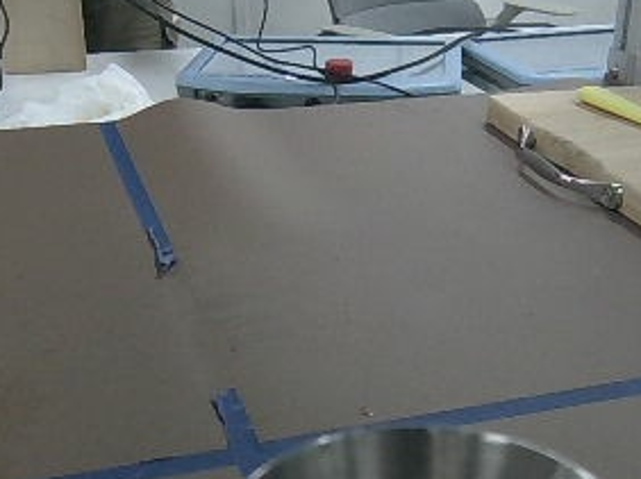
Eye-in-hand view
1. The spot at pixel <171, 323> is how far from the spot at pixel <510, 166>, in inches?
10.4in
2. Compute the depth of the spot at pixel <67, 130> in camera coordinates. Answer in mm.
681mm
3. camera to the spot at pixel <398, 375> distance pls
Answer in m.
0.388m
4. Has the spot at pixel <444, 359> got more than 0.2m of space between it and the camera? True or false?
True
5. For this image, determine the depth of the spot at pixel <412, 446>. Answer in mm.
145mm
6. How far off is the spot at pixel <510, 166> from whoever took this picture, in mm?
616mm
